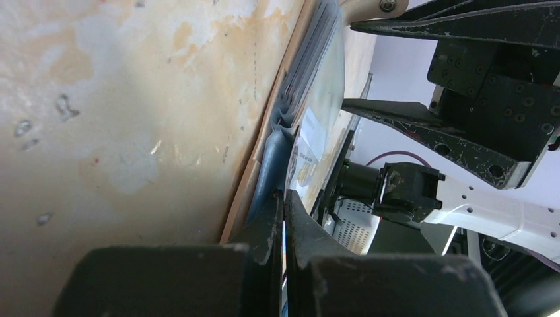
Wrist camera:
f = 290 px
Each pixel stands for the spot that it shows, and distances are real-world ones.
How far is pixel 387,103 located from pixel 123,204?
8.0 in.
From the camera's point of view, which is nearer: pixel 542,108 or pixel 224,99?
Pixel 224,99.
depth of pixel 273,74
4.8 in.
Is the gap between the camera and pixel 535,139 smaller than 13 in?
Yep.
